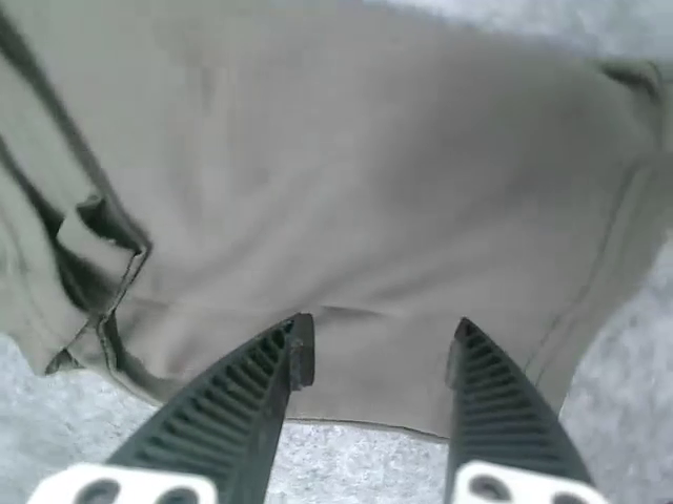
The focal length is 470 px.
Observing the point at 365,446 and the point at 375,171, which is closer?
the point at 375,171

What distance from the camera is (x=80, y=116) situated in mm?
169

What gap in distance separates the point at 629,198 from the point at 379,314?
0.336 feet

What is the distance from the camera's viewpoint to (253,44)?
0.526ft

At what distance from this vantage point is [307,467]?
22.0cm

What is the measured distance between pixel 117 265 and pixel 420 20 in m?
0.143

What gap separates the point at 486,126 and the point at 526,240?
47mm

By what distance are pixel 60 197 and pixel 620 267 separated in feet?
0.701

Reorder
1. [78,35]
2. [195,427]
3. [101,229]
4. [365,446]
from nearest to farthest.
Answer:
[195,427]
[78,35]
[101,229]
[365,446]

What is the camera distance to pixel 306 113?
0.169m

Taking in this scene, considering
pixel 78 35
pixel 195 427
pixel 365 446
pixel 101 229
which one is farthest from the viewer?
pixel 365 446

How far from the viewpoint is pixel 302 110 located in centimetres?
16.9

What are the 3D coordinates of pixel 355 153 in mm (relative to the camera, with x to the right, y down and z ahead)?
(4, -36, 171)

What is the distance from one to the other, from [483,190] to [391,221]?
0.113ft

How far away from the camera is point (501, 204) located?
0.174m

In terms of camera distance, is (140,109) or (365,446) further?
(365,446)

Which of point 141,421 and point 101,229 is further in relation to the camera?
point 141,421

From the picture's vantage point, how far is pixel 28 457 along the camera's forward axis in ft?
0.730

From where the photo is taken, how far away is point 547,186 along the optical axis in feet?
0.573

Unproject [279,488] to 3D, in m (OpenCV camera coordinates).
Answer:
(-0.031, 0.112, 0.226)

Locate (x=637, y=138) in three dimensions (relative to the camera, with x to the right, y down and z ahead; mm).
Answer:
(103, -40, 167)

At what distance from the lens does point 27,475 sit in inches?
8.92

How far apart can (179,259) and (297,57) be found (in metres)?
0.088
